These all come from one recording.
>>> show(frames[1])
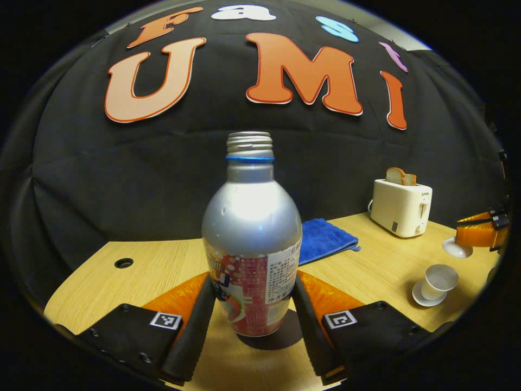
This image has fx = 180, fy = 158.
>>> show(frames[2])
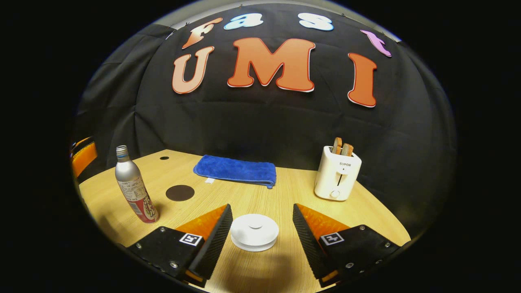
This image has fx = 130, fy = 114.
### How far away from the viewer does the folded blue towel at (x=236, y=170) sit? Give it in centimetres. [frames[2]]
Approx. 50.2 centimetres.

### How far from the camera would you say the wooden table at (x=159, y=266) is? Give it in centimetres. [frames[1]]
Approx. 26.5 centimetres.

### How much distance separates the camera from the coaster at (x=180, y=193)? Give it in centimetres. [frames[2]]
Approx. 31.2 centimetres.

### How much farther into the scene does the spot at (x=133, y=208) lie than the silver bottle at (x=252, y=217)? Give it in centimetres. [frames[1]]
Approx. 27.8 centimetres.

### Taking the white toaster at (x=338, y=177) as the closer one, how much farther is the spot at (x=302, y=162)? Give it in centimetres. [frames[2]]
Approx. 26.5 centimetres.

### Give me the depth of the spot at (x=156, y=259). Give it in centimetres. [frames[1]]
Approx. 29.1 centimetres.

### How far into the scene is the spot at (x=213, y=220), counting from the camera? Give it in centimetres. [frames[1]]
Approx. 8.7 centimetres.

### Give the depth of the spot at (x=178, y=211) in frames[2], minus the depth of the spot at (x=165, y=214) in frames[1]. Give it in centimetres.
-14.9 centimetres.

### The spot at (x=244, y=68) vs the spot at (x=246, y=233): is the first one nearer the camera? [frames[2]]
No.

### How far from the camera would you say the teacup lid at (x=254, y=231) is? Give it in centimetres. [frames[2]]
Approx. 15.8 centimetres.

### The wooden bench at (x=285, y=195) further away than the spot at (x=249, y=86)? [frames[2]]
No.

